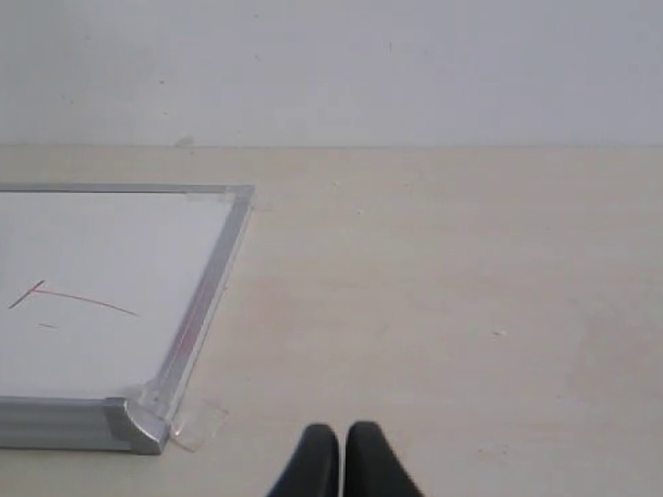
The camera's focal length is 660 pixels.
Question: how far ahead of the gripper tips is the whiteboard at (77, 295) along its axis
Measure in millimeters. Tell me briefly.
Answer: It's 314 millimeters.

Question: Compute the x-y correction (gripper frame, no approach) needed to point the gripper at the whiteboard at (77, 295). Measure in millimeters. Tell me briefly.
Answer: Go 176 millimeters to the left and 82 millimeters down.

